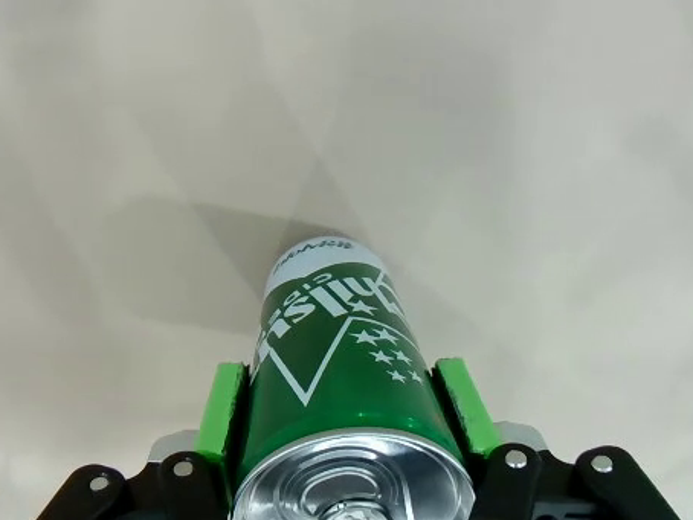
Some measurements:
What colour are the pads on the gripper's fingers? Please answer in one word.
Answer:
Green
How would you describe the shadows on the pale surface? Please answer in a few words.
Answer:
Soft, faint and overlapping.
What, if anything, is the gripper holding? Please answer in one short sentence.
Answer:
The gripper is holding a drink can.
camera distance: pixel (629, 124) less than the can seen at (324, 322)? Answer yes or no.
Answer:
No
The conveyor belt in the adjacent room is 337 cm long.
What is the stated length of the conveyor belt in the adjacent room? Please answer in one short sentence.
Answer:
The conveyor belt is 337 cm long.
